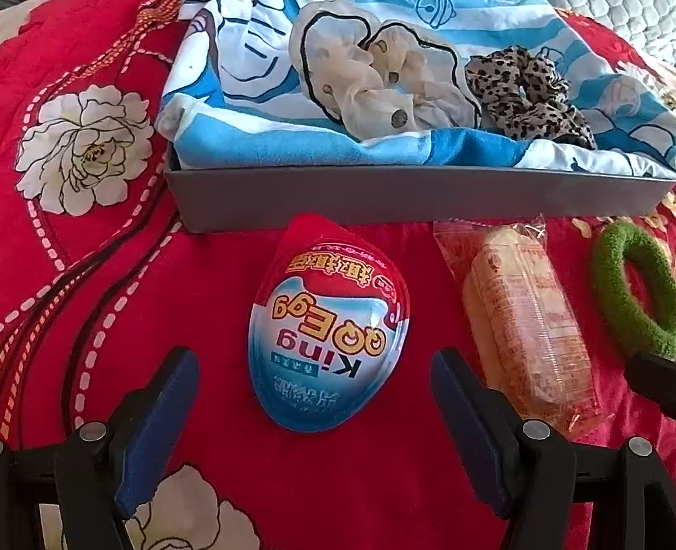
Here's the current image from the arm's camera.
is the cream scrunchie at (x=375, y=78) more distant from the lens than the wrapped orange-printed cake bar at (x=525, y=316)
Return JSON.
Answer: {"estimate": true}
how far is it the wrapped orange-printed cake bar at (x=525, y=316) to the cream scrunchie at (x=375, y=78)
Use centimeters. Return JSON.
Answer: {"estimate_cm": 12.7}
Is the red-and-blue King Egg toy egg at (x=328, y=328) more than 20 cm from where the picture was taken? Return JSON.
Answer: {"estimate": false}
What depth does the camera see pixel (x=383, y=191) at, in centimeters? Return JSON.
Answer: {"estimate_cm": 15.4}
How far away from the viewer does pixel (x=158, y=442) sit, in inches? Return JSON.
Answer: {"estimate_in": 3.2}
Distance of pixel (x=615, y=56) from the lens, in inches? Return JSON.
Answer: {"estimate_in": 12.9}
